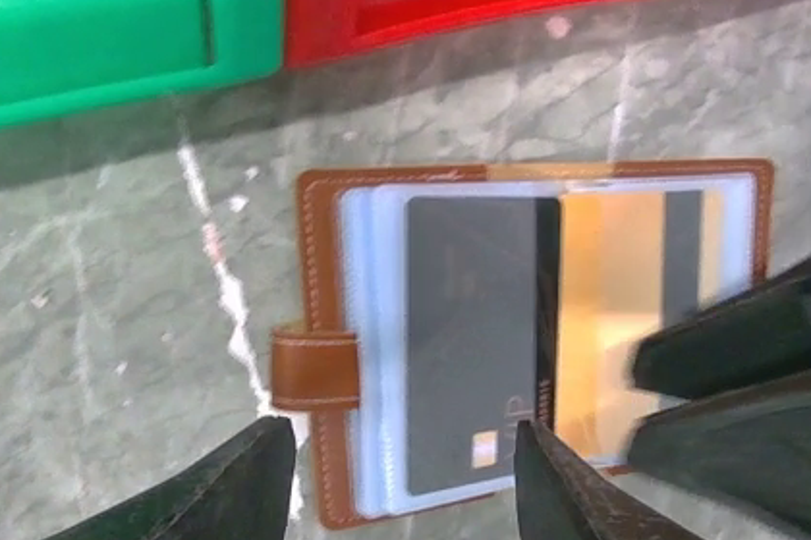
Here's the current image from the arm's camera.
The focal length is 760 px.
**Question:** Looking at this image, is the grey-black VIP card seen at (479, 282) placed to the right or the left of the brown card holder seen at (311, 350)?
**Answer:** Right

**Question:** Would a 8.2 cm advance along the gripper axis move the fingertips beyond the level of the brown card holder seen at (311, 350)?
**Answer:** Yes

